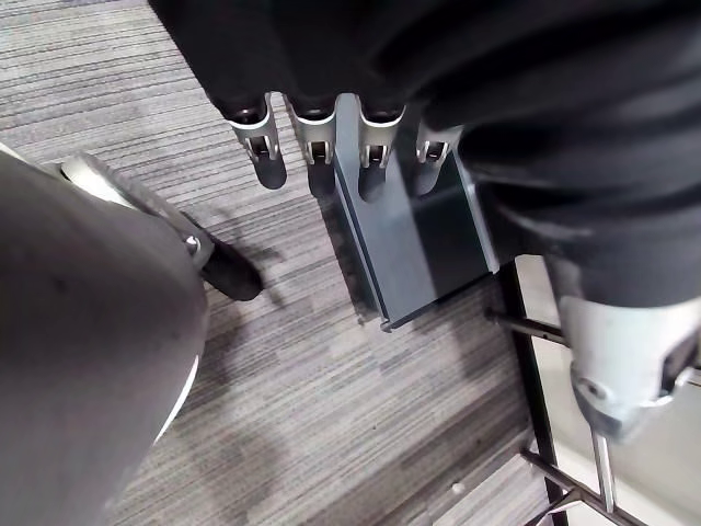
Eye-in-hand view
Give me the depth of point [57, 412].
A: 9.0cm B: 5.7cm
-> A
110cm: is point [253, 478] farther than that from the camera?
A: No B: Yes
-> A
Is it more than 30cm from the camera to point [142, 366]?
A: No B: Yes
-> A
